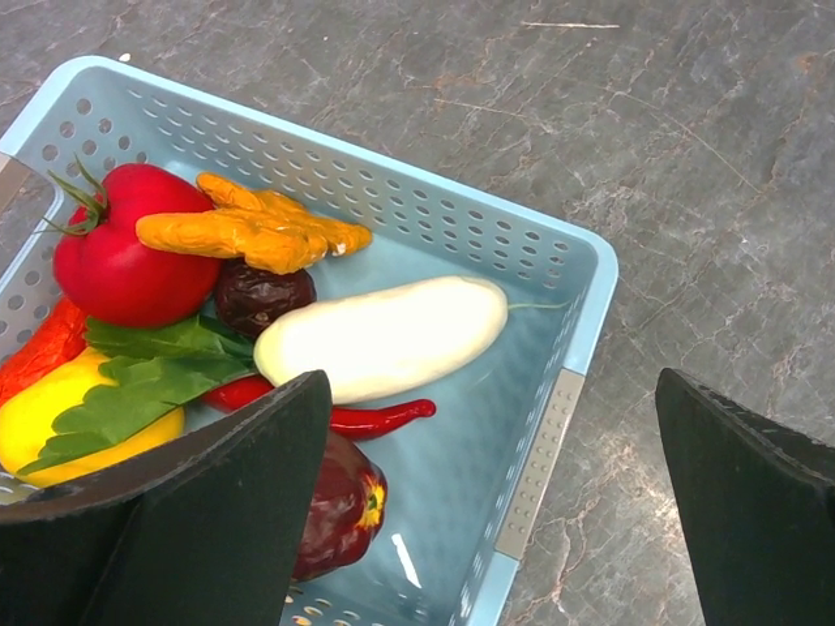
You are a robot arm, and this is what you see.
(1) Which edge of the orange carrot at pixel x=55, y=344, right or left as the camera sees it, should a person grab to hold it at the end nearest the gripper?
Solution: right
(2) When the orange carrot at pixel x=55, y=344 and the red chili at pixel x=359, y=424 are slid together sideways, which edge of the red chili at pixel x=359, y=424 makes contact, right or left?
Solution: left
